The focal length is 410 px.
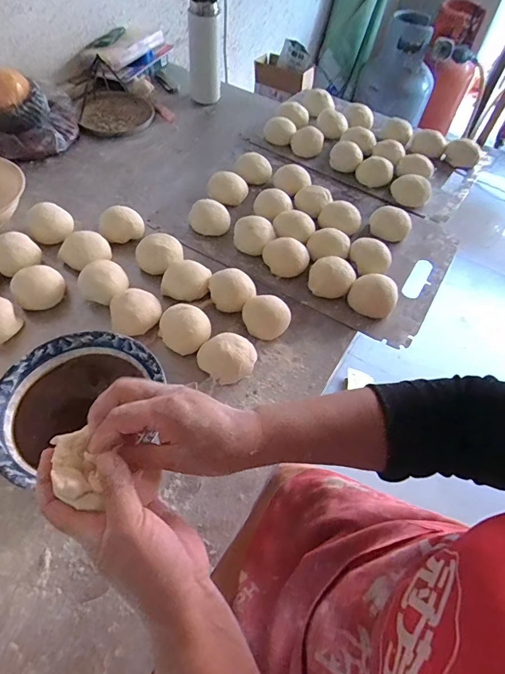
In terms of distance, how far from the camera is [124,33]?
0.90 meters

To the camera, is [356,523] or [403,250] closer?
[356,523]

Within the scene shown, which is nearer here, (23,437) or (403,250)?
(23,437)

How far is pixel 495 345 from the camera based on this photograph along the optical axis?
6.323 ft

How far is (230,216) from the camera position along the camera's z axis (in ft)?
2.15

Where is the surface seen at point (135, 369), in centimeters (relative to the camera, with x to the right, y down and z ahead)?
(-13.4, 3.8, 46.6)

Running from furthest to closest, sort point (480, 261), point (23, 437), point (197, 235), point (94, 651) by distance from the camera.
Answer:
point (480, 261) → point (197, 235) → point (23, 437) → point (94, 651)

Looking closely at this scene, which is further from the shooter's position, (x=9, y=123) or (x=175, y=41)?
(x=175, y=41)

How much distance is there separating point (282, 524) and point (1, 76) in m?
0.85

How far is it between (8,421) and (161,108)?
73.1 cm

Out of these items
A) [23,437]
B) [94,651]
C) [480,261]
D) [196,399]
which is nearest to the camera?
[196,399]

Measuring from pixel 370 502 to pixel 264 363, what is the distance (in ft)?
0.78

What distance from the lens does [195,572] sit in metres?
0.27

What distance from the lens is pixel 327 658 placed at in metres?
0.32

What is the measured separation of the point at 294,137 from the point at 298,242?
1.120 ft

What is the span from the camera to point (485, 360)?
1.94 meters

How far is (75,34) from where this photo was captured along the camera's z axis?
84.5 cm

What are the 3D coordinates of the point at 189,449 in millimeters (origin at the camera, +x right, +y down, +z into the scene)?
(-46, 81, 295)

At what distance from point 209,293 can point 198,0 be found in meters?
0.60

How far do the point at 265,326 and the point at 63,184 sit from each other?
0.45m

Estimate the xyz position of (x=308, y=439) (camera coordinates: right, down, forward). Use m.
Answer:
(0.045, 0.084, 0.332)

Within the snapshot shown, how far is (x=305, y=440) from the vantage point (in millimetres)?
332

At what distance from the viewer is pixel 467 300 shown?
1.93m
